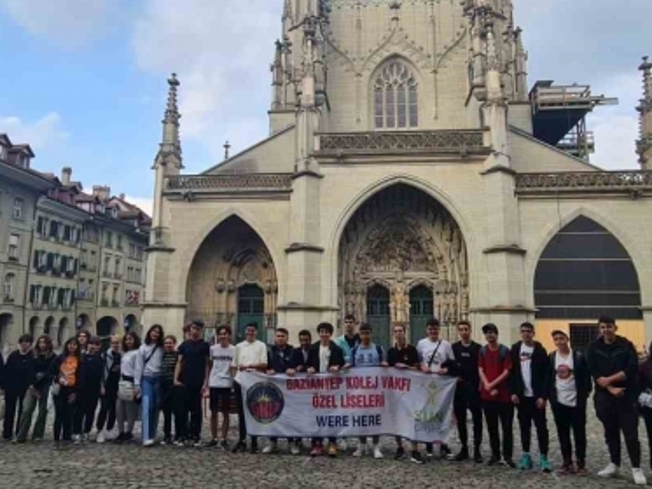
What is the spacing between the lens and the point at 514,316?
18.5 meters

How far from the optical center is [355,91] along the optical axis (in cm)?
2599

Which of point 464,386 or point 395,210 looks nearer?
point 464,386

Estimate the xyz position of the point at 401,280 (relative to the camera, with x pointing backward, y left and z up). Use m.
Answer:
(-22.52, -3.03, -1.41)

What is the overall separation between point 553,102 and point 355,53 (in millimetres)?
11743

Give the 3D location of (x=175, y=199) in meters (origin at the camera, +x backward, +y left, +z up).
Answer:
(-22.29, 5.93, 1.79)

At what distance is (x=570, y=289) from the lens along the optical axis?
2002 centimetres

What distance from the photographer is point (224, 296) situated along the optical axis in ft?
75.5

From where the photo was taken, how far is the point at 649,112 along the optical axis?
21073 mm

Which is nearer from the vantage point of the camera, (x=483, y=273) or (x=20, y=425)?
(x=20, y=425)

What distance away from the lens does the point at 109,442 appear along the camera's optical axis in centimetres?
784

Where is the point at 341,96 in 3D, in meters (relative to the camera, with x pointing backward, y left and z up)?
(-26.05, -0.76, 6.94)

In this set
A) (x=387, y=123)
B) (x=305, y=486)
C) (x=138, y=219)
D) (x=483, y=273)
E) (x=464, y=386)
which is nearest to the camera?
(x=305, y=486)

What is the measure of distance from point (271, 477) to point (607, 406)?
11.9ft

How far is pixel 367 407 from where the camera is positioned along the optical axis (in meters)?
7.37

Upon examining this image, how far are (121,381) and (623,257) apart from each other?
18.3 meters

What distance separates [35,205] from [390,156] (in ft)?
79.1

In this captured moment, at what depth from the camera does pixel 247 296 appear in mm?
23368

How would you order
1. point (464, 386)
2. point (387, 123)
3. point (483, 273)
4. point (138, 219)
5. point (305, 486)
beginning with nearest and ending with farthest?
point (305, 486) → point (464, 386) → point (483, 273) → point (387, 123) → point (138, 219)

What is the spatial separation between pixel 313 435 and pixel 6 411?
4188 mm

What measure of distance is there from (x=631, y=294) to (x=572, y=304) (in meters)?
2.10

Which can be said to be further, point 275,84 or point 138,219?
point 138,219

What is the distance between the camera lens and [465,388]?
6.81m
